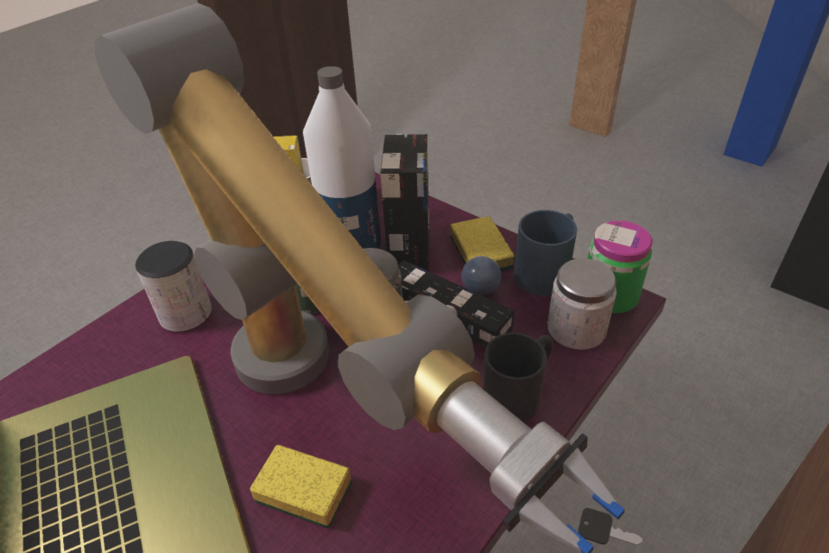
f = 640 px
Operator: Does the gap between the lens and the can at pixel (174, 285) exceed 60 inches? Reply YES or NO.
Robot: NO
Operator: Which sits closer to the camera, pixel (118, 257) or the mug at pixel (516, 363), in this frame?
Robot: The mug at pixel (516, 363)
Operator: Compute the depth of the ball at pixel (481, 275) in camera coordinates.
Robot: 35.0 inches
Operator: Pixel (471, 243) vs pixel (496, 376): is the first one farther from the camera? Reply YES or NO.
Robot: YES
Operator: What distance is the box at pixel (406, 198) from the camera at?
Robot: 34.3 inches
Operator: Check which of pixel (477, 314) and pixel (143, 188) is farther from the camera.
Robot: Pixel (143, 188)
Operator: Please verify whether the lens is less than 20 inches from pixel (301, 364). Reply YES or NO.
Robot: NO
